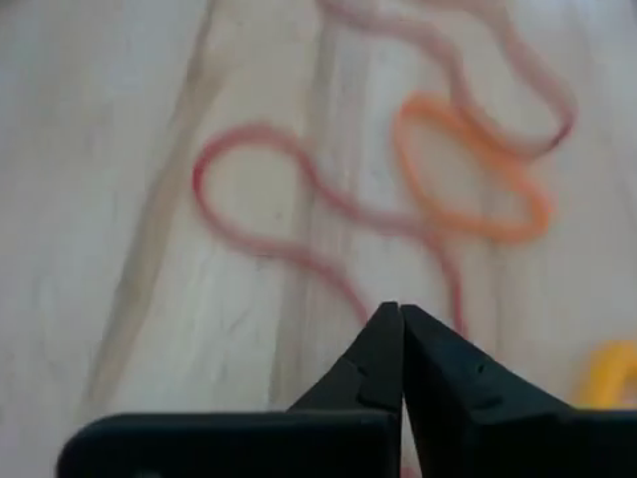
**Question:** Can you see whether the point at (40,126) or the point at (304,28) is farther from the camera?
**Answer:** the point at (304,28)

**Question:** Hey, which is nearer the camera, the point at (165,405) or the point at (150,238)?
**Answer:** the point at (165,405)

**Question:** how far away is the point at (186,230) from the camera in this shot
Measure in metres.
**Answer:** 0.141 metres

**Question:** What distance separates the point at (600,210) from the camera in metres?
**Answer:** 0.162 metres

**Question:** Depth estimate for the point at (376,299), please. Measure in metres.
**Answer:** 0.136 metres

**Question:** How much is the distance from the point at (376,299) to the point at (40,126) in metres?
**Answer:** 0.127 metres

